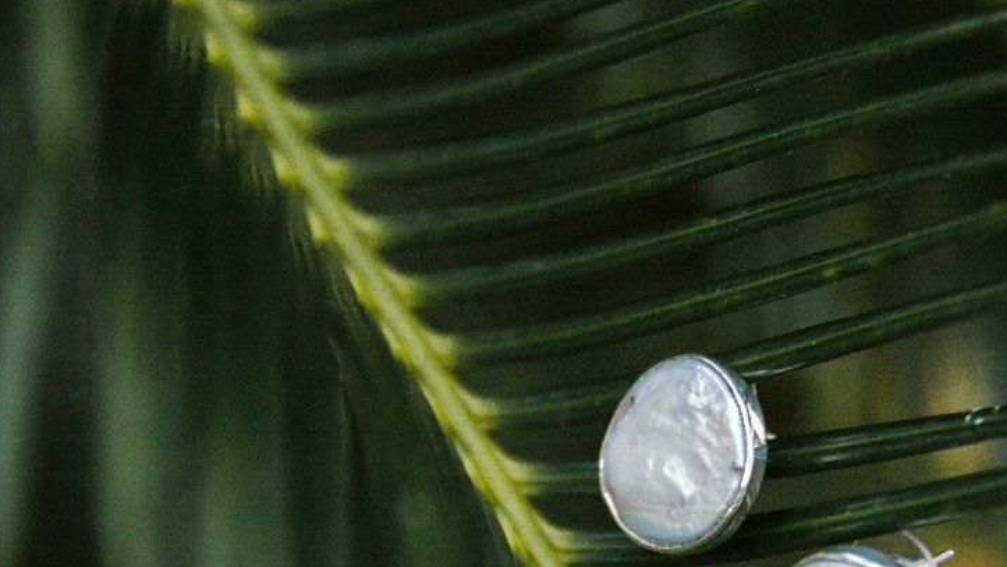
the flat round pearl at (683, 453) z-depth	6 inches
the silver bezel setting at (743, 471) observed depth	6 inches
